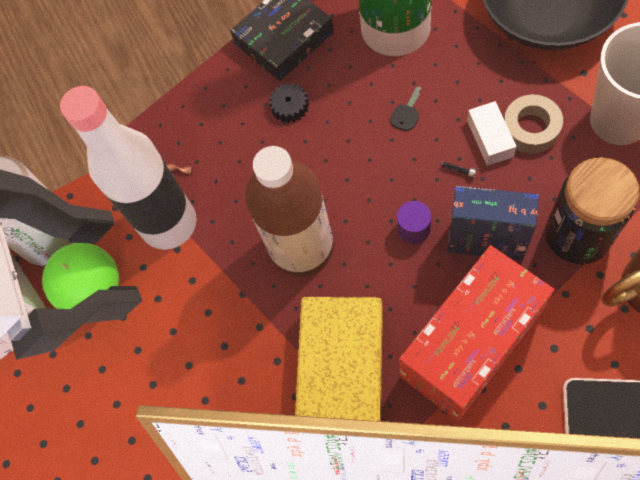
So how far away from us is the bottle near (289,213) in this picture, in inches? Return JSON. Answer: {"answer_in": 25.1}
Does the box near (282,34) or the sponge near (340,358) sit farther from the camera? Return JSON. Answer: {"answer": "box"}
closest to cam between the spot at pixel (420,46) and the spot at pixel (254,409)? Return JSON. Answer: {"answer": "spot at pixel (254,409)"}
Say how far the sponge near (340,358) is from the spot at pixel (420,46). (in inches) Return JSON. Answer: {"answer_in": 14.2}
